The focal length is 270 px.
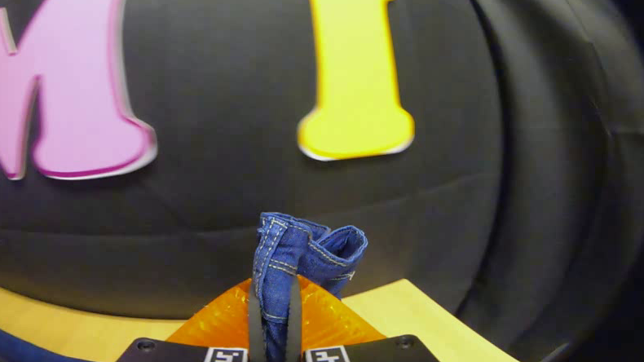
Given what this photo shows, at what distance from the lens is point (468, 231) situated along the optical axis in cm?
62.4

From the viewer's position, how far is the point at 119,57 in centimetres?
21.9

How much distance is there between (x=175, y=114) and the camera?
283mm

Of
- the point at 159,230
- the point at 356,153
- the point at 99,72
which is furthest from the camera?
the point at 356,153

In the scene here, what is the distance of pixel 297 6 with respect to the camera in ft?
0.96

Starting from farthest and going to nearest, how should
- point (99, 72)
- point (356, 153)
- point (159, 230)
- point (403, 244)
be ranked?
1. point (403, 244)
2. point (356, 153)
3. point (159, 230)
4. point (99, 72)

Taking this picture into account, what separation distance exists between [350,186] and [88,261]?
1.538 ft

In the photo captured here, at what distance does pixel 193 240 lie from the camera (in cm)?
34.7

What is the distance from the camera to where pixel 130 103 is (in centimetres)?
24.7

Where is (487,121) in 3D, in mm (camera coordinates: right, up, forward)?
(414, 150, 533)

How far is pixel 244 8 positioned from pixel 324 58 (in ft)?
0.45

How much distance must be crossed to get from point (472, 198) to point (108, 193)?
74.8 cm

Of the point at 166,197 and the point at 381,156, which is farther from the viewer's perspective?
the point at 381,156

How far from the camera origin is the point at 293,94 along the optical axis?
1.106ft

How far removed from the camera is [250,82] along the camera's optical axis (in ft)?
1.02

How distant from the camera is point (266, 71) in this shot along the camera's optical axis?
12.29 inches

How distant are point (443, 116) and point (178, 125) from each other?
470 mm

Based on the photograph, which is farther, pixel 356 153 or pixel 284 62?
pixel 356 153

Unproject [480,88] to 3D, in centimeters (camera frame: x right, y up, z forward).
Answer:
(38.6, 22.7, 49.7)

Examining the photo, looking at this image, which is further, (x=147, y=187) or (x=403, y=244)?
(x=403, y=244)

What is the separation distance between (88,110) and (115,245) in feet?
0.77

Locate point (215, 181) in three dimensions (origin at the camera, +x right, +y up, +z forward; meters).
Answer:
(-0.144, -0.002, 0.334)

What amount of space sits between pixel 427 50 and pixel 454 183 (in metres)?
0.32
